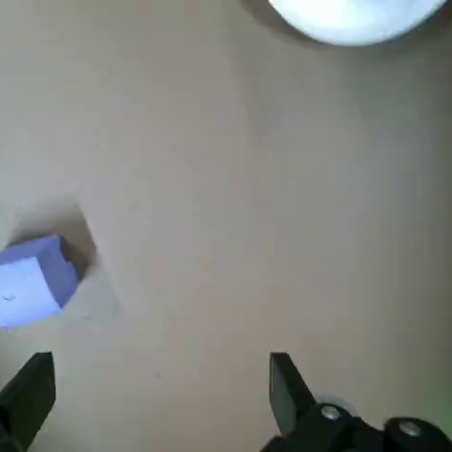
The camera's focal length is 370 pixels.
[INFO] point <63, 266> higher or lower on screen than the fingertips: Higher.
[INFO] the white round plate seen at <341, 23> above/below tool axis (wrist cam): Up 8.0 inches.
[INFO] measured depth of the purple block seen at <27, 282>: 12.1 inches.
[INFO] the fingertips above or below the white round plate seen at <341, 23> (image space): Below.
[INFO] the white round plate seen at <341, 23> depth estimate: 11.6 inches.
